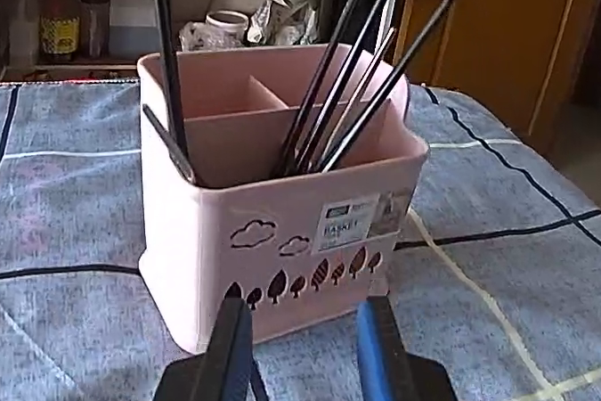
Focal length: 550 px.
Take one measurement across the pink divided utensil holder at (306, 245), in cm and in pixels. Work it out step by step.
Physical span ≈ 17.2 cm
Edge pixels: (284, 47), (284, 332)
Apparent span = 332 - 47 = 285 px
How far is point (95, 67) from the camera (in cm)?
144.8
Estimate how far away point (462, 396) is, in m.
0.287
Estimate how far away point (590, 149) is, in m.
2.514
